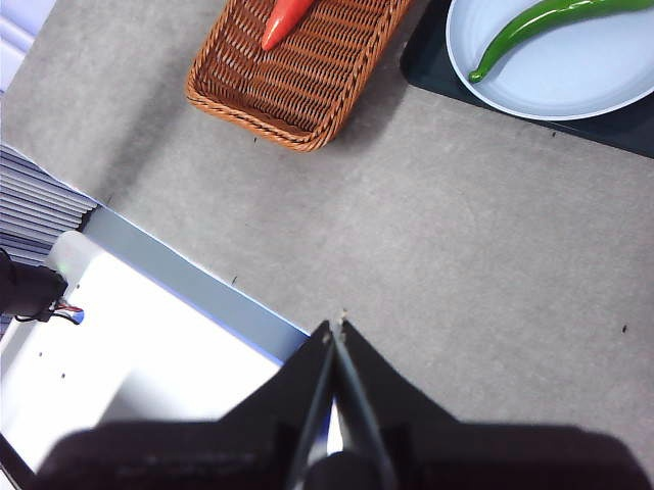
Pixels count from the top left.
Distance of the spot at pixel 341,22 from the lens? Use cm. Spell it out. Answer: Forty-eight centimetres
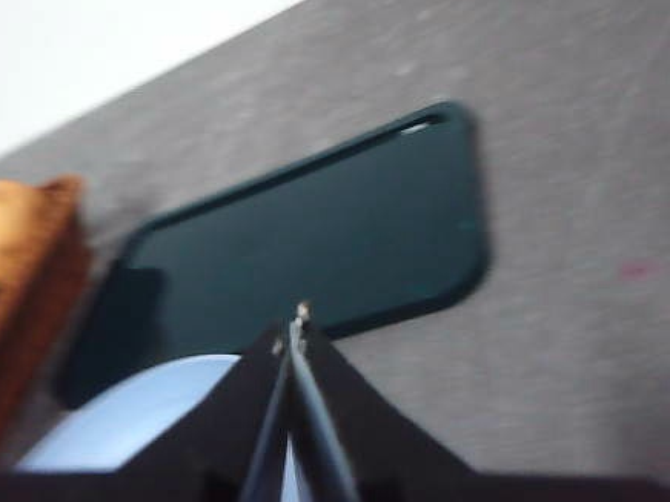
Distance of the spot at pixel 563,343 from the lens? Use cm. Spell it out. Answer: Twenty-seven centimetres
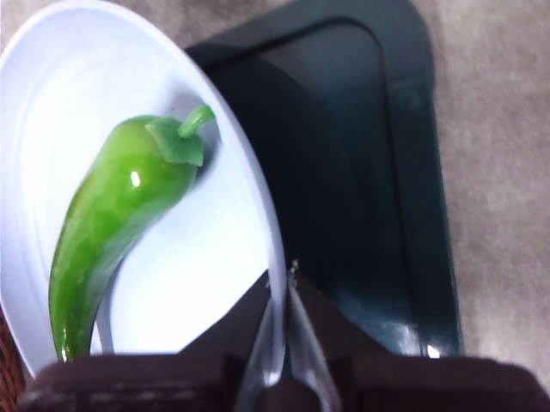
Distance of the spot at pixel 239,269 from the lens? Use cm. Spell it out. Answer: Fourteen centimetres
